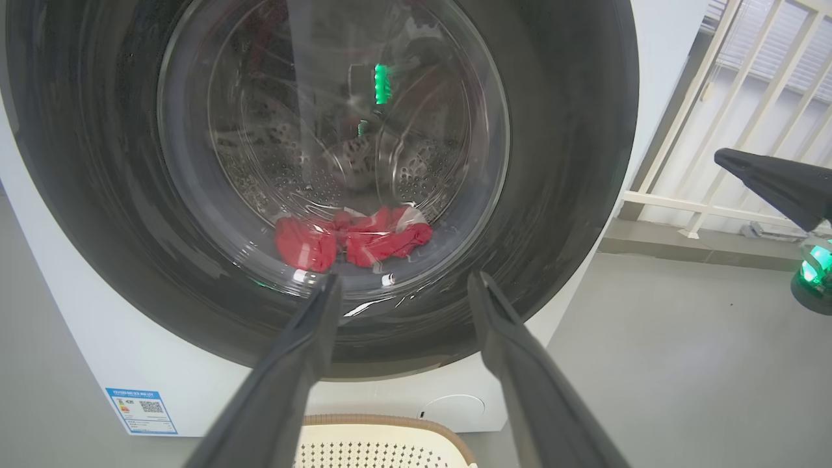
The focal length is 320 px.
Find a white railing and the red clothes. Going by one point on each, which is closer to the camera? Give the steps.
White railing: pixel (734, 130), depth ≈ 128.6 cm
Red clothes: pixel (355, 237), depth ≈ 38.8 cm
Comparison: 38.8 < 128.6
Closer: red clothes
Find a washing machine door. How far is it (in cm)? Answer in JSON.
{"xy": [571, 194], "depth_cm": 27.6}
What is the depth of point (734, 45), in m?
1.107
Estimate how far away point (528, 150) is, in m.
0.266
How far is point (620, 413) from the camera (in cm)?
64.8
